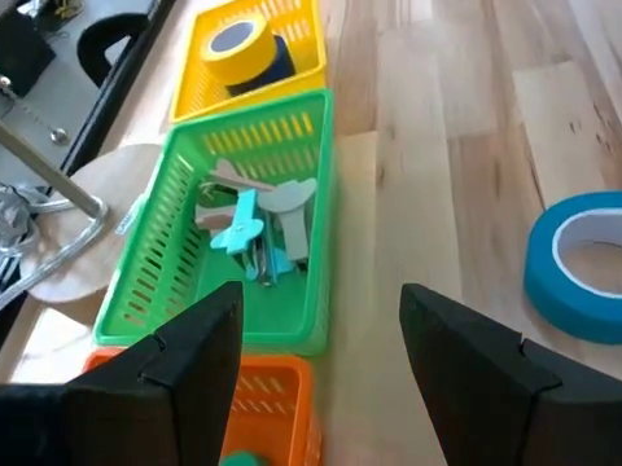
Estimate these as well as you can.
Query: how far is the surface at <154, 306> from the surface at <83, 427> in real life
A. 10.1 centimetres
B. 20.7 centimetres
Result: B.
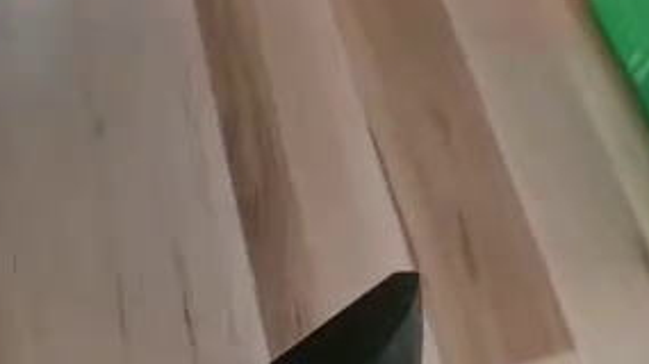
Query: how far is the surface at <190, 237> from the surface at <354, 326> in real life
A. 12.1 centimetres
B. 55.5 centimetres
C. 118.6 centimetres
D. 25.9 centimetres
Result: A.
